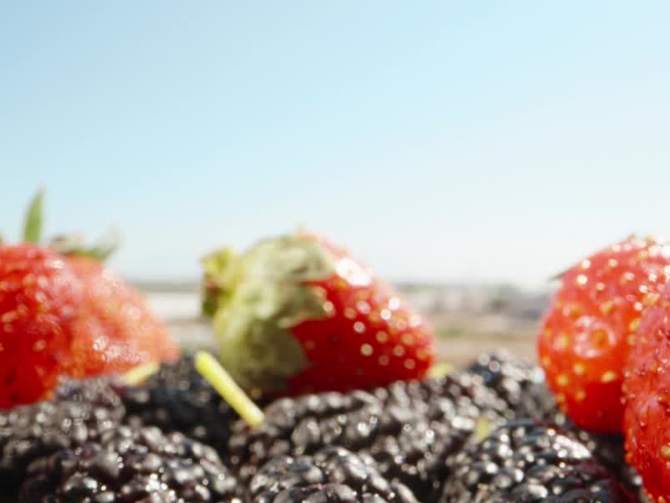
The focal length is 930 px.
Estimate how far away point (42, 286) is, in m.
0.096
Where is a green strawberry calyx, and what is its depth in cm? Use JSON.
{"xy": [30, 236], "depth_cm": 12.6}
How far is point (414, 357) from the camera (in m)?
0.109
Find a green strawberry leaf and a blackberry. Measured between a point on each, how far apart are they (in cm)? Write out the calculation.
Green strawberry leaf: at (263, 305), depth ≈ 10.5 cm
Blackberry: at (375, 427), depth ≈ 8.5 cm
Offset in the image plane ≈ 1.6 cm
Depth offset = 10.5 - 8.5 = 2.0 cm
Total distance = √(offset in the image plane² + depth offset²) = √(1.6² + 2.0²) = 2.6 cm
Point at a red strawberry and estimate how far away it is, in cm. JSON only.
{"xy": [310, 320], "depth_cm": 10.3}
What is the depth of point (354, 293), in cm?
10.7
